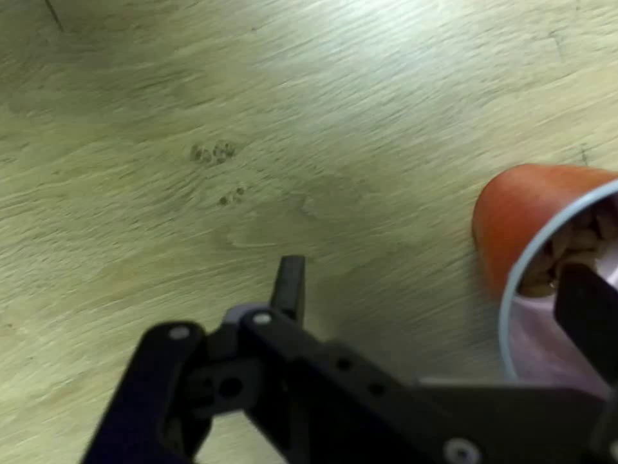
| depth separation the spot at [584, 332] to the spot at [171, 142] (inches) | 5.6 |
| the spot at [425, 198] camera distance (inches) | 10.8 |
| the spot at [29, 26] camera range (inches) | 10.7 |
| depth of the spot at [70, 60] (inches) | 10.8 |
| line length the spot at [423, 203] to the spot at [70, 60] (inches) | 8.6 |
